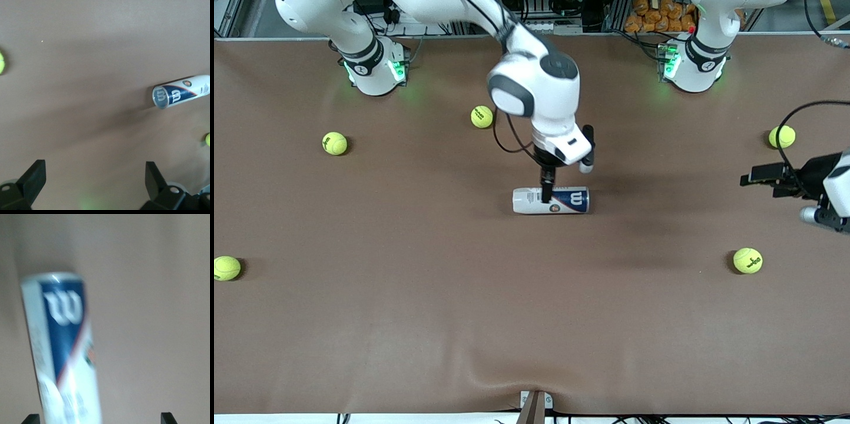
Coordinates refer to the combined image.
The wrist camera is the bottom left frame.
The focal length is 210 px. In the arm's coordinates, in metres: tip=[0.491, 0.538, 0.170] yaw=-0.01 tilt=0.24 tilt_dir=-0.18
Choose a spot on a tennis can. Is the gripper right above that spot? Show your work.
Tennis can: pixel (63, 362)
Where the gripper would land: (86, 376)
Gap right in the image: about -0.027 m
Gap up in the image: about 0.024 m
Image right, in the arm's axes = (cos(yaw), sin(yaw)) = (cos(-0.01), sin(-0.01)) = (1.000, -0.010)
Image up, in the arm's axes = (-sin(yaw), cos(yaw)) = (0.010, 1.000)
Move = gap right * image right + gap up * image up = -0.027 * (1.000, -0.010) + 0.024 * (0.010, 1.000) = (-0.027, 0.024) m
New position = tip + move = (0.491, 0.538) + (-0.027, 0.024) = (0.464, 0.562) m
Length of the move = sqrt((-0.027)^2 + 0.024^2) = 0.036 m
Lined up (within 0.02 m)? 0.036 >= 0.02, so no
